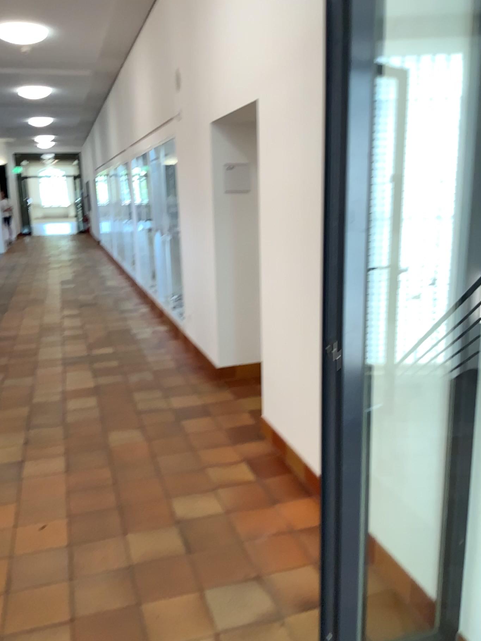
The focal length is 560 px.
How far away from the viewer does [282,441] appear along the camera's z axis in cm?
342

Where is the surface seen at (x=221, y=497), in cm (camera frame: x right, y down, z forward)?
(-10, 95, 303)

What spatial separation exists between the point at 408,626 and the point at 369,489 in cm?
52

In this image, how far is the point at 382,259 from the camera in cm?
204

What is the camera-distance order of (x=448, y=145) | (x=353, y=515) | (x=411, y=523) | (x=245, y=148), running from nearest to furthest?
1. (x=353, y=515)
2. (x=448, y=145)
3. (x=411, y=523)
4. (x=245, y=148)

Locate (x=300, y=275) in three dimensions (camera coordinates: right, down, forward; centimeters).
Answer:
(32, -24, 299)

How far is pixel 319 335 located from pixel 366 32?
0.76 meters

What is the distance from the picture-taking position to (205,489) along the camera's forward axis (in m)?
3.12

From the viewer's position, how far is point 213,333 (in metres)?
4.75

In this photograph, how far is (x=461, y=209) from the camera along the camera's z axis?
1.64 metres

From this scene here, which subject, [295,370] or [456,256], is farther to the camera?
[295,370]

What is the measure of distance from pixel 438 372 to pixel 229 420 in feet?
8.03

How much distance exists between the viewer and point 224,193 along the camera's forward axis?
4.55 m

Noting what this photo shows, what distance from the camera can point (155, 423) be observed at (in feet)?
13.2

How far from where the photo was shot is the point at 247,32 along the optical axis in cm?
327

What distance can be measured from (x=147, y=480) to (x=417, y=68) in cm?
249

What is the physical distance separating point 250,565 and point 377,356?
3.58 ft

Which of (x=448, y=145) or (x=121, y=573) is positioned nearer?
(x=448, y=145)

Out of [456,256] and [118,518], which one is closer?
[456,256]

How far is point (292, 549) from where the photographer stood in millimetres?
2593

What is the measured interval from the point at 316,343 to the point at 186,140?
103 inches

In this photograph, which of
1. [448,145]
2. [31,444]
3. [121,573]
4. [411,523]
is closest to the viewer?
[448,145]

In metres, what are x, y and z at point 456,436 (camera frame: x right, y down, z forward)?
(0.65, 0.35, 1.69)
